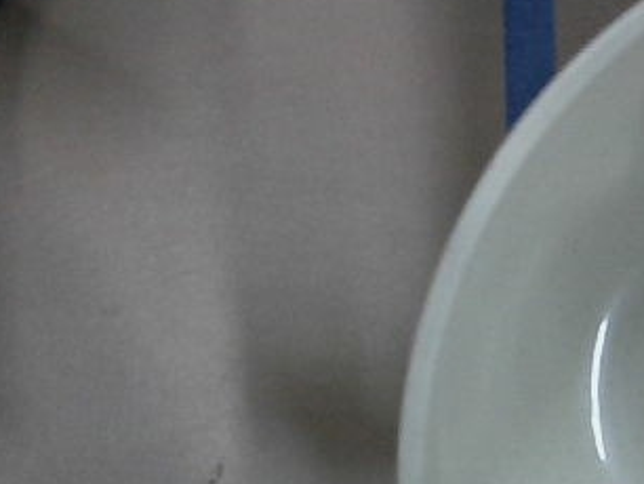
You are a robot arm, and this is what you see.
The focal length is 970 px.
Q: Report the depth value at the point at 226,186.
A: 20.2 cm
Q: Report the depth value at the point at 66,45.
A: 20.4 cm
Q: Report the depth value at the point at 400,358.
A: 20.1 cm
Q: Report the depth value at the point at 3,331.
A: 20.9 cm
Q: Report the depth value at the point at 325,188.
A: 20.0 cm
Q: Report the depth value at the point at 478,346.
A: 16.1 cm
